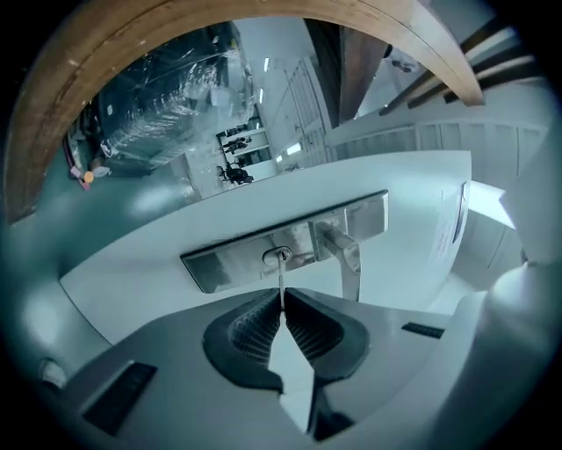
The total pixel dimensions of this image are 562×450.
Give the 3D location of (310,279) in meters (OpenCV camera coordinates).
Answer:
(0.050, 0.095, 0.220)

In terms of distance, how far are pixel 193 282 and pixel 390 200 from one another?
1.221 ft

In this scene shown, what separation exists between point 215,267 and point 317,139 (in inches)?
113.01

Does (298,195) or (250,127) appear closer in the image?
(298,195)

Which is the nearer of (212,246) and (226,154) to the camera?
(212,246)

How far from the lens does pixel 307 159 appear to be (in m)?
2.948

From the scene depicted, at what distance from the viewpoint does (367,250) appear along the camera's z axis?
0.231 metres

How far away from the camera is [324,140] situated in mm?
2135

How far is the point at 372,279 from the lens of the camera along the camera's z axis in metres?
0.265

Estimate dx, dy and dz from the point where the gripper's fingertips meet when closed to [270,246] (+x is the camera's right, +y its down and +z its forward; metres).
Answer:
(-0.023, -0.025, 0.064)

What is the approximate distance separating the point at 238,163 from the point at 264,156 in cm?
101.0

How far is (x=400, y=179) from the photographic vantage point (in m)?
0.201

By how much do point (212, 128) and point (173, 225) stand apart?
860mm

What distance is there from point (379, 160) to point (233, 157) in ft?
17.238

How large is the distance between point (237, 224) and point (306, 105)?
3.037m

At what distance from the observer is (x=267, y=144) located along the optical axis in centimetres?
450.3

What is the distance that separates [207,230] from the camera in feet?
0.519

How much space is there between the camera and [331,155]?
218.0 centimetres

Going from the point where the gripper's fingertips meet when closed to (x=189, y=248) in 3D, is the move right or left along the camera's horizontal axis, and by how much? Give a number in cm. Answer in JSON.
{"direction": "left", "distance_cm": 13.5}

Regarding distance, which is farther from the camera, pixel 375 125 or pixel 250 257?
pixel 375 125

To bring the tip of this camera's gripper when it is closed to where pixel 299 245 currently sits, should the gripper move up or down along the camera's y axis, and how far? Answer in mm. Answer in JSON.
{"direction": "up", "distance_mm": 25}

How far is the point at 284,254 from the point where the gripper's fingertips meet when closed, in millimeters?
71

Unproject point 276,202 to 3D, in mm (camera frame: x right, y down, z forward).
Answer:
(-7, -29, 166)

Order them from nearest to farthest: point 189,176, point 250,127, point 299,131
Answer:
point 189,176 → point 299,131 → point 250,127

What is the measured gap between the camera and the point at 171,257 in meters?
0.160

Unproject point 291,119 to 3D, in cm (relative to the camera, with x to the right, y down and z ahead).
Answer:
(22.6, -261.6, 275.1)

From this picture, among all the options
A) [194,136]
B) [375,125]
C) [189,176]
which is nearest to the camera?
[194,136]
